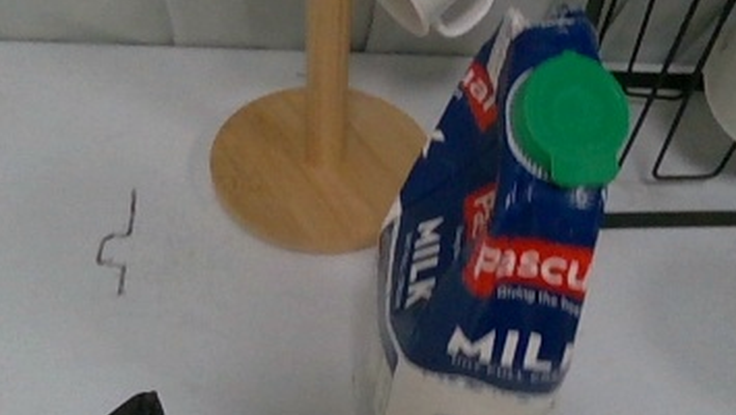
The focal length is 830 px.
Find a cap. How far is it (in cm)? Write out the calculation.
Position in the image: (569, 106)
Endpoints: (553, 181), (584, 56)
Apparent span = √((584 - 553)² + (181 - 56)²) = 129 px
True span ≈ 3.4 cm
Depth = focal length × true span / apparent span = 830 × 3.4 / 129 = 21.9 cm
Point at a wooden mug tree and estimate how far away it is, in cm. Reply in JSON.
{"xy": [312, 162], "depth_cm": 45.9}
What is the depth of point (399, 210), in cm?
31.5
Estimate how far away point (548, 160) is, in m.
0.211
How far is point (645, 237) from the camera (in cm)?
47.3
